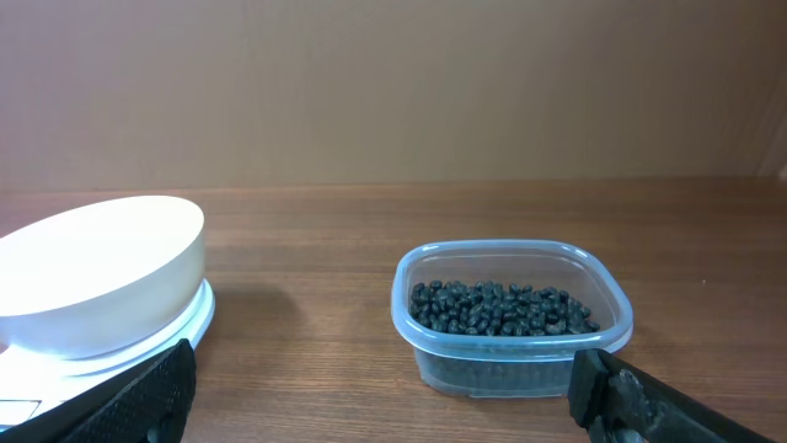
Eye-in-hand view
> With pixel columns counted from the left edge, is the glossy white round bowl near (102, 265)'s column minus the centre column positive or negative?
negative
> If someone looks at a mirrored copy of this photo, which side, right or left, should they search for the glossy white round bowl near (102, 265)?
right
